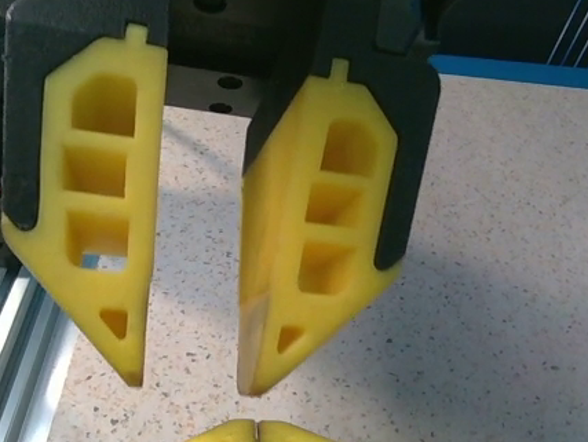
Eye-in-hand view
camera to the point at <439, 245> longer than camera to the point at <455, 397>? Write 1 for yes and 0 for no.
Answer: 1
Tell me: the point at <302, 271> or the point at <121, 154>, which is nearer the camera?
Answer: point at <121, 154>
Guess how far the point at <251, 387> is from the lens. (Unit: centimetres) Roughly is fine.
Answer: 10
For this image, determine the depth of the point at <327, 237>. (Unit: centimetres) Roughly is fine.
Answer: 10
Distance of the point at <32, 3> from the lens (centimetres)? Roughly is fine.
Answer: 9
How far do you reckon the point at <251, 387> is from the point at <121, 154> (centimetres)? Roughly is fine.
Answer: 5
